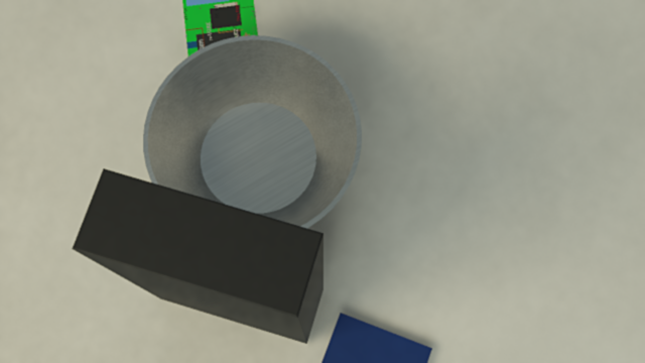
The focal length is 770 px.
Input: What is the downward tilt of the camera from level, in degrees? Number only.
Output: 75
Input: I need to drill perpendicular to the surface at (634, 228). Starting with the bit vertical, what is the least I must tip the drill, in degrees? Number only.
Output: 0
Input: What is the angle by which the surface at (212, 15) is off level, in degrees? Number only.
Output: 0
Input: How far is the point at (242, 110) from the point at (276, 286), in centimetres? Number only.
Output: 25
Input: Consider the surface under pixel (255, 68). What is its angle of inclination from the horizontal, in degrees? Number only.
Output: 60
